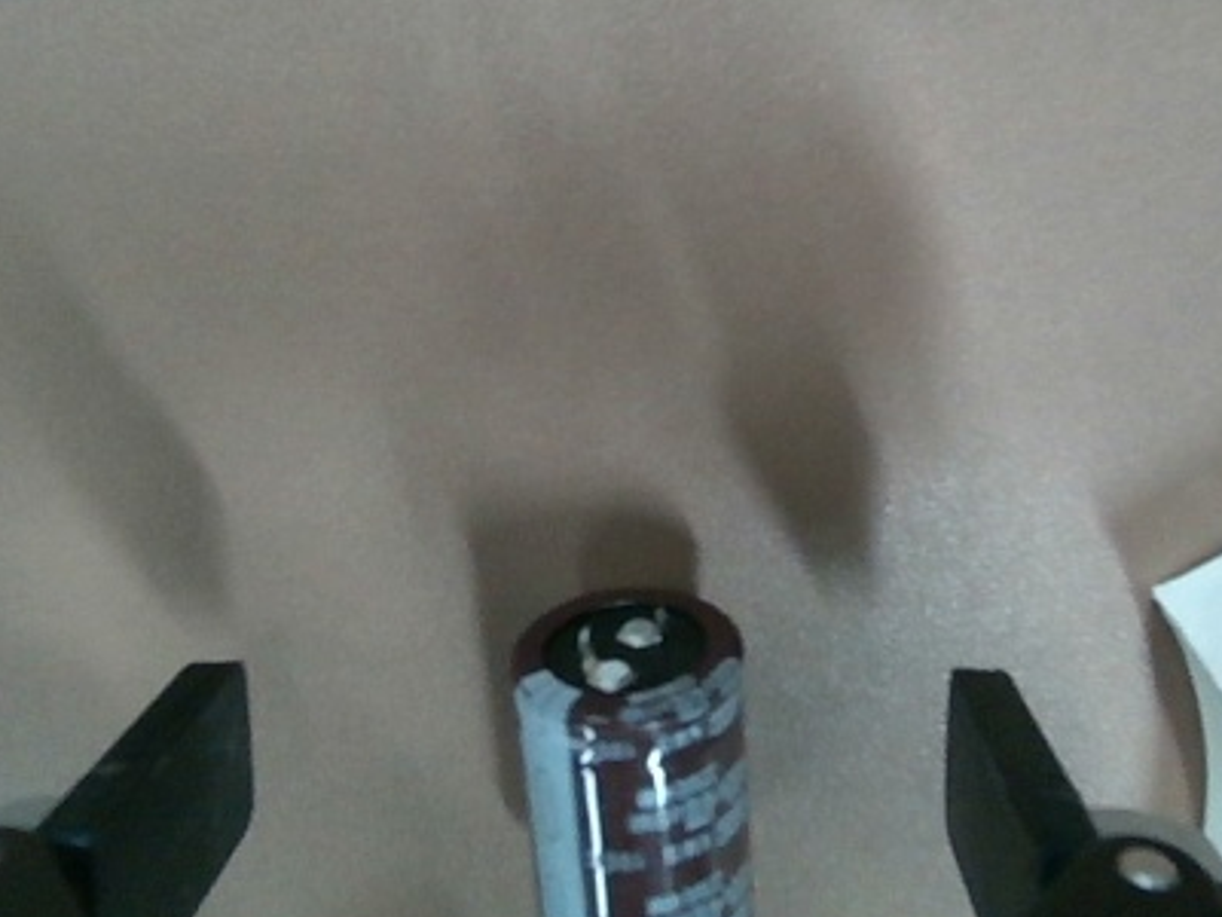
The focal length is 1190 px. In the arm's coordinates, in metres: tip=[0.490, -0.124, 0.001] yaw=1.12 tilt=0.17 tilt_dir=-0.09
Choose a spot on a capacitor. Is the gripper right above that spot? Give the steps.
Capacitor: pixel (633, 670)
Going straight down, the gripper lands at: (598, 733)
Gap right in the picture ≈ 0.005 m
Gap up in the picture ≈ 0.018 m
Picture right, in the arm's axes = (cos(yaw), sin(yaw)) = (cos(1.12), sin(1.12)) = (0.436, 0.900)
Picture up, in the arm's axes = (-sin(yaw), cos(yaw)) = (-0.900, 0.436)
Move = gap right × picture right + gap up × picture up = 0.005 × (0.436, 0.900) + 0.018 × (-0.900, 0.436) = (-0.014, 0.012) m
Target = tip + move = (0.490, -0.124) + (-0.014, 0.012) = (0.476, -0.112) m
Distance to move = √((-0.014)² + 0.012²) = 0.018 m
Lined up (within 0.02 m)? 0.018 < 0.02, so yes
